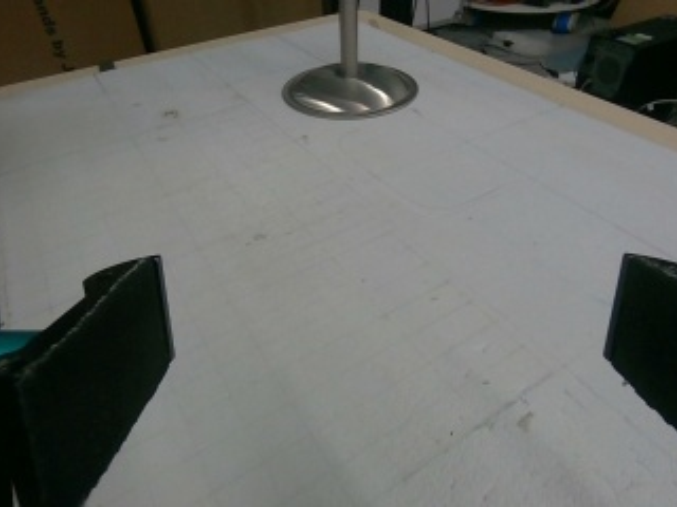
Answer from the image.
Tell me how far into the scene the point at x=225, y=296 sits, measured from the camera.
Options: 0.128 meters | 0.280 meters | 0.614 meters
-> 0.280 meters
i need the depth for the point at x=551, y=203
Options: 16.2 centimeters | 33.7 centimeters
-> 33.7 centimeters
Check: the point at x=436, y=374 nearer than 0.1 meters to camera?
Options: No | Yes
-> No
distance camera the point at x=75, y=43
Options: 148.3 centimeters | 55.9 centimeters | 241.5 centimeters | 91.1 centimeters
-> 148.3 centimeters
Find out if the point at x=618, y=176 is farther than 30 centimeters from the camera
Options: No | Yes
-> Yes
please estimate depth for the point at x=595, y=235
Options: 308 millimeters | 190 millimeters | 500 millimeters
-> 308 millimeters
